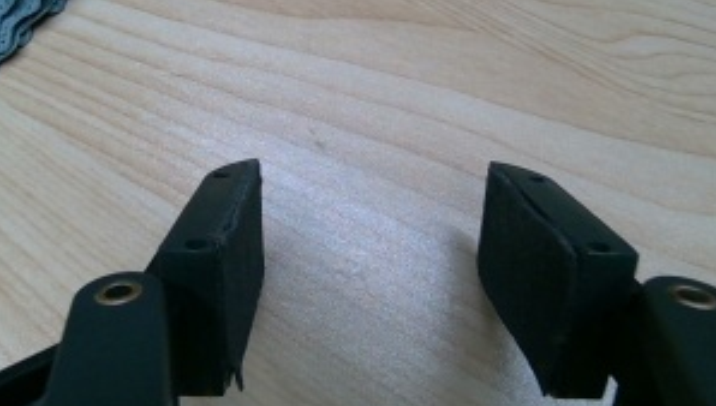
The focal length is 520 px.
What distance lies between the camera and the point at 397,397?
0.097 m

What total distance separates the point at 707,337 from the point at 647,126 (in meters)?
0.083

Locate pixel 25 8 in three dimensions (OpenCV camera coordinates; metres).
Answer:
(-0.089, -0.052, 0.132)

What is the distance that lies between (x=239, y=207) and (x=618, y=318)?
55 mm

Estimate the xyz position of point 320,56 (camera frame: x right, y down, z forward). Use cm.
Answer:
(-1.0, -3.9, 13.6)

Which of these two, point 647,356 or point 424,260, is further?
point 424,260

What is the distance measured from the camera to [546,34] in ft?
0.471

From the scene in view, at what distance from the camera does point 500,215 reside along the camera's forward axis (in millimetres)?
87

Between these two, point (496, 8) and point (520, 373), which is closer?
point (520, 373)

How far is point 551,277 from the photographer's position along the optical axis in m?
0.073

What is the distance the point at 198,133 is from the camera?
12.2cm

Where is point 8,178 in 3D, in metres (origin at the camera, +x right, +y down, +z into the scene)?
(-0.080, -0.005, 0.114)

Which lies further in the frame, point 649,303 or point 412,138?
point 412,138

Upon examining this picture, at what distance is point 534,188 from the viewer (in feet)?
0.277

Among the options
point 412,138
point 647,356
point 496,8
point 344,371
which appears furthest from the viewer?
point 496,8

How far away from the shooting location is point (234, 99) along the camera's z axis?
12.8 cm

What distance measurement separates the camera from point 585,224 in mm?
74

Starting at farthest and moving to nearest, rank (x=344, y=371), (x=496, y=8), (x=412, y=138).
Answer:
(x=496, y=8), (x=412, y=138), (x=344, y=371)

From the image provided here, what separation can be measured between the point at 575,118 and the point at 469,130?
2.7 cm

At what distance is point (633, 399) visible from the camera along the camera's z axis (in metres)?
0.067

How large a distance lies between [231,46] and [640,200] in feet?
0.348

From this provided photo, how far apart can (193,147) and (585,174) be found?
0.298 feet

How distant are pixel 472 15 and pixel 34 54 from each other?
0.389 ft
